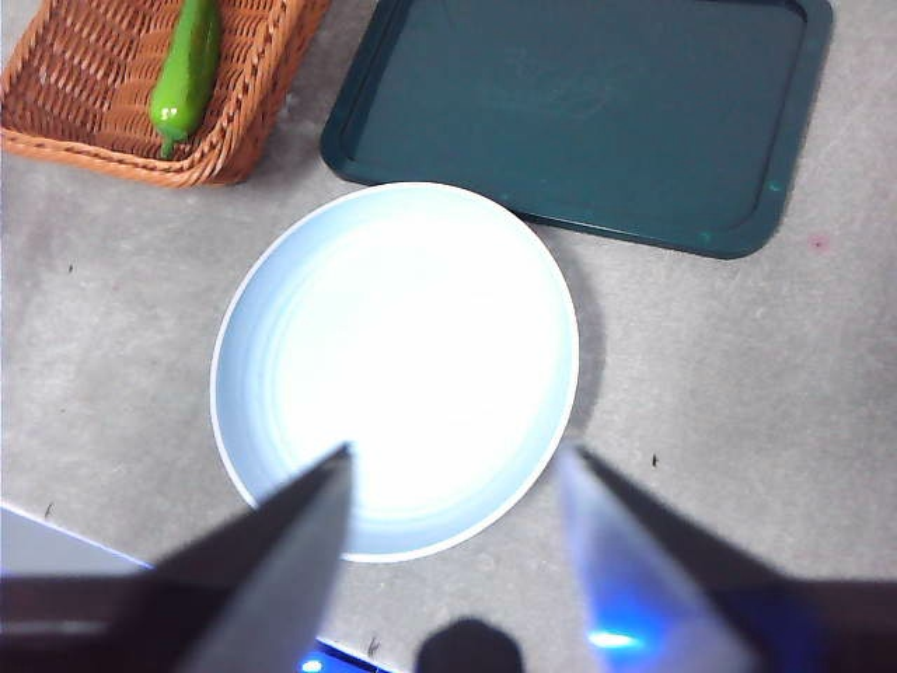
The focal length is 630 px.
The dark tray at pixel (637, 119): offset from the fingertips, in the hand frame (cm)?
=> I'd say 9.9cm to the right, 5.6cm up and 25.5cm forward.
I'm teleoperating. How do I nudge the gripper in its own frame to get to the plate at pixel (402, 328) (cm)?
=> The fingertips will meet the plate at pixel (402, 328) after a gripper-frame move of 3.1cm to the left, 5.2cm down and 21.5cm forward.
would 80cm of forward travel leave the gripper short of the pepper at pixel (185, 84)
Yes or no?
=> No
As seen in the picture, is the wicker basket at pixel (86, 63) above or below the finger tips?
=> The wicker basket at pixel (86, 63) appears above the finger tips in the picture.
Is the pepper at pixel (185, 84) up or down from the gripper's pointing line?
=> To aim directly at the pepper at pixel (185, 84), the end effector must shift, in its own frame, up.
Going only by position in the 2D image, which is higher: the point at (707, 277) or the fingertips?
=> In the 2D image, the point at (707, 277) appears higher than the fingertips.
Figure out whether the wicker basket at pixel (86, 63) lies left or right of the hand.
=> For the wicker basket at pixel (86, 63), it's left.
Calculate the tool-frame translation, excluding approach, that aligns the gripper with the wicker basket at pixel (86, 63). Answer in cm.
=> To line the gripper up with the wicker basket at pixel (86, 63) in its own frame, it should move 25.3cm to the left and 8.8cm up.
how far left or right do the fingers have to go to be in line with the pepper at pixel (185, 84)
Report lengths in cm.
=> Roughly 17.0cm to the left.
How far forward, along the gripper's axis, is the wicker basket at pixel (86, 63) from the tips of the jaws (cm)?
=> Roughly 35.3cm.
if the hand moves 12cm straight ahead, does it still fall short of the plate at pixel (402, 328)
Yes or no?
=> Yes
